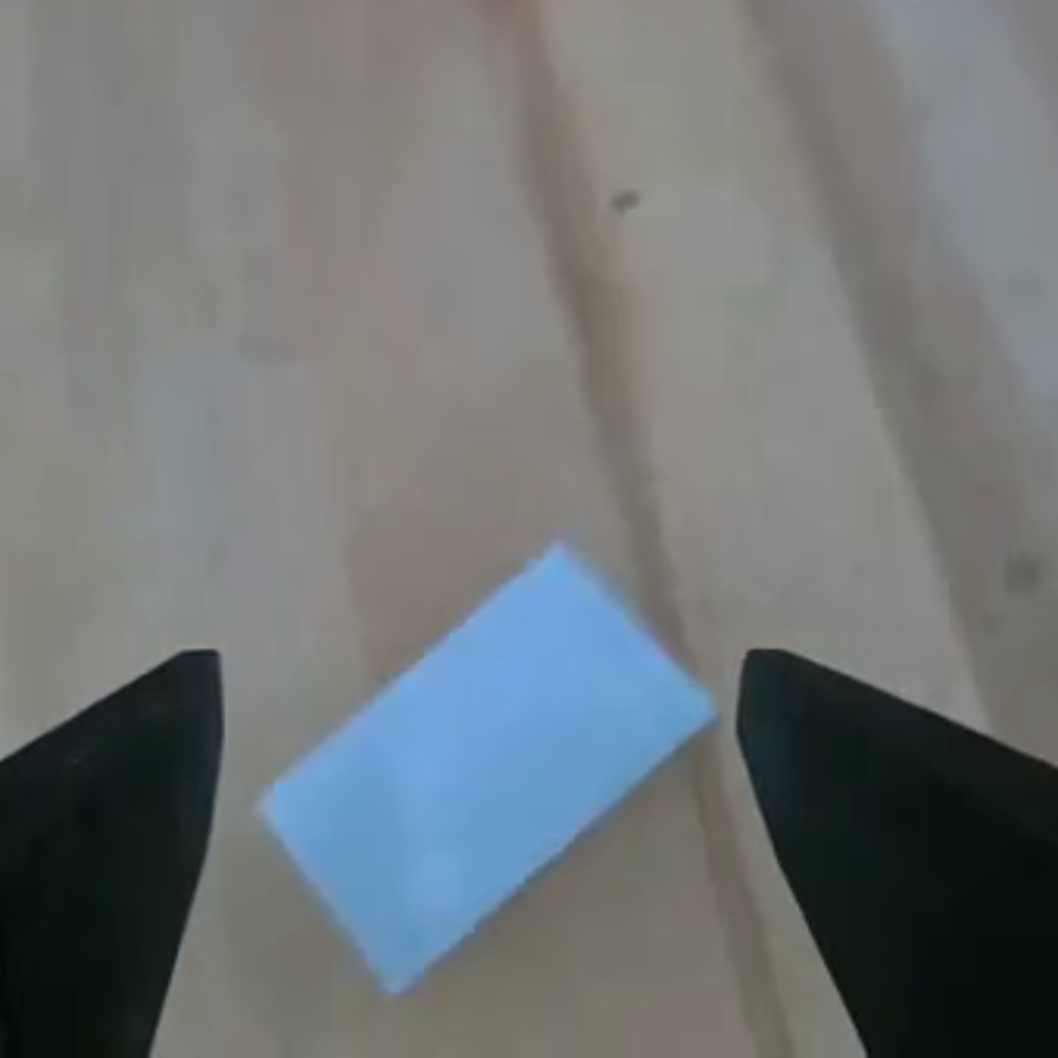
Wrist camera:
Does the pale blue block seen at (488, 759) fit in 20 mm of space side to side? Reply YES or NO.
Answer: NO
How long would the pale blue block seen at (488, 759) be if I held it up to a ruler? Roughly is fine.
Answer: 61 mm
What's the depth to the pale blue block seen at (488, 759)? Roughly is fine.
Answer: 147 mm
